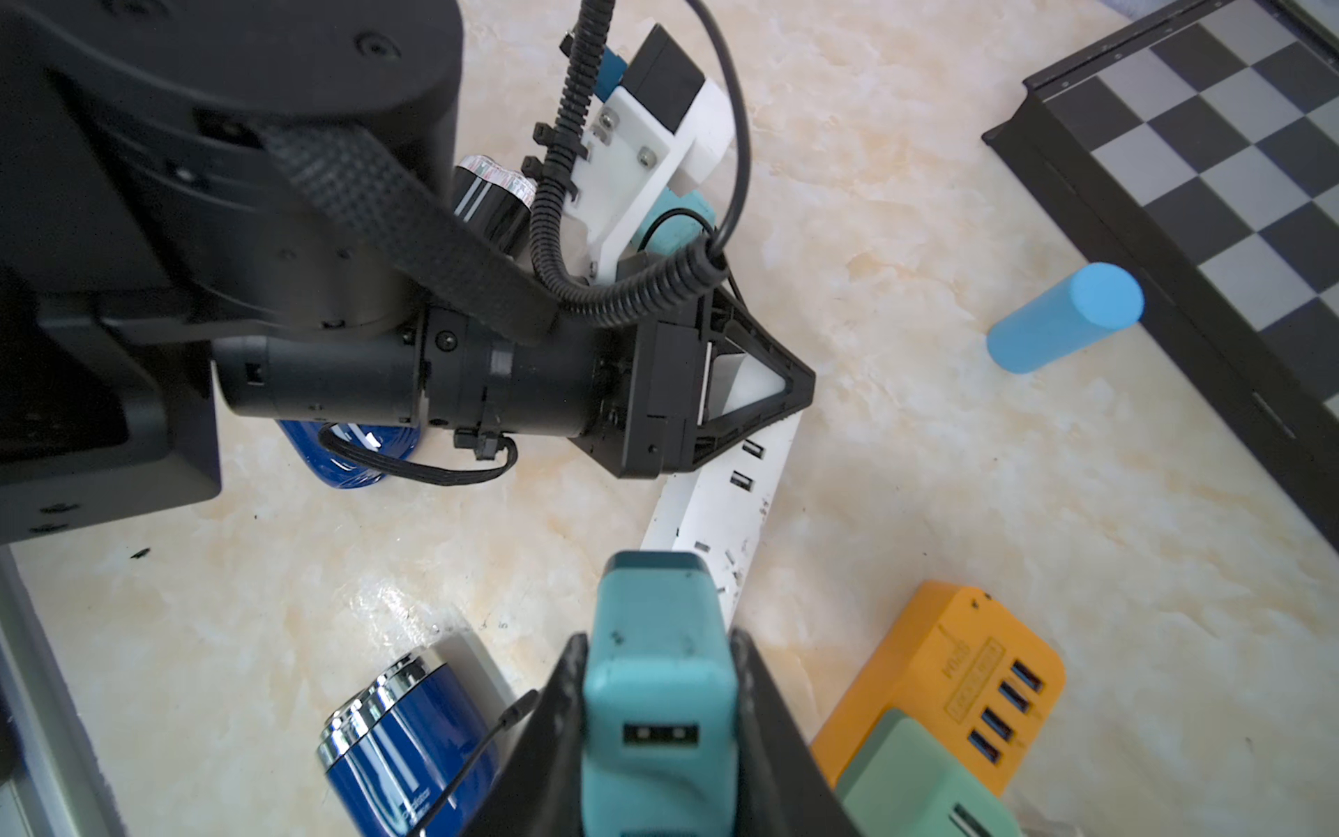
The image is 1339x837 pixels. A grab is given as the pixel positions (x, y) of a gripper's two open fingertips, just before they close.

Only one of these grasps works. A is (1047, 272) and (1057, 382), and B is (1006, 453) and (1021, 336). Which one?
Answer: A

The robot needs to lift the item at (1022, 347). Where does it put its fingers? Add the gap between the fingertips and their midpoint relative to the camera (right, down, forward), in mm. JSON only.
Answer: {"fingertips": [[1018, 282], [1091, 374]], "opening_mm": 52, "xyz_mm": [197, -34, 230]}

